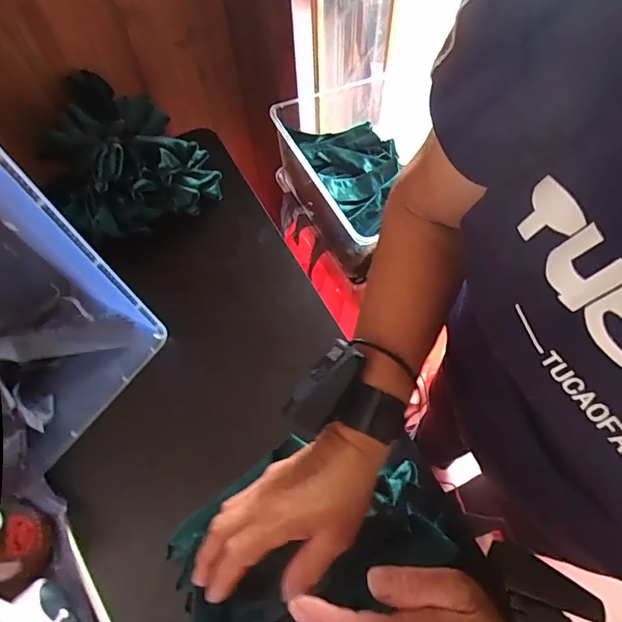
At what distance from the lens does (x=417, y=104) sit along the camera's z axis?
48.55 inches

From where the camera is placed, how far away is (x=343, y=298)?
2.918ft

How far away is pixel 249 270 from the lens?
0.59 metres

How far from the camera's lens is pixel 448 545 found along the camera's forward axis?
0.36 meters

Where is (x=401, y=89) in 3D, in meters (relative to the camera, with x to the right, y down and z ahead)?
(0.240, -0.585, 1.184)

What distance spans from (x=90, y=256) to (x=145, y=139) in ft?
0.81

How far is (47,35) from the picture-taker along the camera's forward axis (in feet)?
1.81

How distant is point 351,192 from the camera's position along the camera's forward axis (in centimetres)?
74.9

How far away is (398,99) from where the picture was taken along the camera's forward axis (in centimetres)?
119.8

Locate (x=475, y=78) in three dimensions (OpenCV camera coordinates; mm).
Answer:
(97, -137, 265)

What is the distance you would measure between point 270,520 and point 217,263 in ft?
1.14

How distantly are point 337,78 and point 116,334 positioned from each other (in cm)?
73.1

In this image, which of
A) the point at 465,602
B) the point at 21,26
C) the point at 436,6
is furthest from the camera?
the point at 436,6

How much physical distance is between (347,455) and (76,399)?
34.2 cm

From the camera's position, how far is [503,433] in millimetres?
365

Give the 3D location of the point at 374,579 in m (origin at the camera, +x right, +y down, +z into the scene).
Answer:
(0.040, 0.168, 0.280)

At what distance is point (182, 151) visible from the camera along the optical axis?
590 mm

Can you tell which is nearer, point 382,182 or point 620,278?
point 620,278

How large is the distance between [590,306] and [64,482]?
1.823ft

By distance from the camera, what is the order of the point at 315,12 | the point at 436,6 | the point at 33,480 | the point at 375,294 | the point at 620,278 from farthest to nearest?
the point at 436,6 → the point at 315,12 → the point at 33,480 → the point at 375,294 → the point at 620,278

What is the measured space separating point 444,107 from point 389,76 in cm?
97.2

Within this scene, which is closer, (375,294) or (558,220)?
(558,220)

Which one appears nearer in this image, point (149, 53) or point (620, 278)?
point (620, 278)
